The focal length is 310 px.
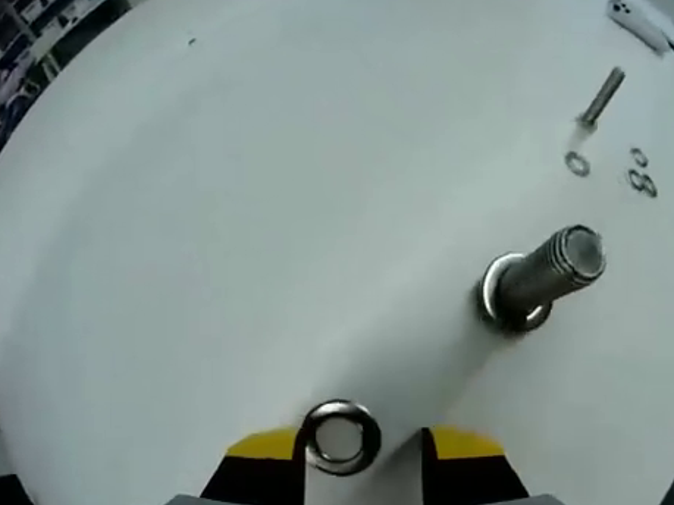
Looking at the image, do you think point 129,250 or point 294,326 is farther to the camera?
point 129,250

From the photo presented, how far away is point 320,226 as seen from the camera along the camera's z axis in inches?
6.30

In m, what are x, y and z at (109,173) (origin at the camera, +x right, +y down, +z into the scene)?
(-0.197, -0.074, 0.211)

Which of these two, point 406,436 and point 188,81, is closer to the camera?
point 406,436

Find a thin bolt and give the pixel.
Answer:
(599,94)

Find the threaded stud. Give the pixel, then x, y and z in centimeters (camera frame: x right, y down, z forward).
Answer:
(542, 273), at (6.6, 0.5, 8.5)

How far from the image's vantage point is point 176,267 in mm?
165

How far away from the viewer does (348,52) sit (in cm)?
21.5

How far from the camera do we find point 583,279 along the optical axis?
0.07 meters

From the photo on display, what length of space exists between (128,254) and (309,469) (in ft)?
0.56

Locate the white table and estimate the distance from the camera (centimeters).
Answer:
(206, 198), 17.8 centimeters

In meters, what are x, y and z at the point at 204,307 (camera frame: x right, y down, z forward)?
(-0.071, 0.027, 0.154)

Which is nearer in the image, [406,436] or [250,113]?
[406,436]

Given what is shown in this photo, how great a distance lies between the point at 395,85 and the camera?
193mm

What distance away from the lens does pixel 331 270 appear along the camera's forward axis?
0.15 meters

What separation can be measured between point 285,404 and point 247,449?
0.160 ft

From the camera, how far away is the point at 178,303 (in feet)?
0.52

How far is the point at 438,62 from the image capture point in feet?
0.66

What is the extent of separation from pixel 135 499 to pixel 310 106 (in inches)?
11.14

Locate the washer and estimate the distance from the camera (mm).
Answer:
[339, 436], 122 mm

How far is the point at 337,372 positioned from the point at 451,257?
7.7 centimetres
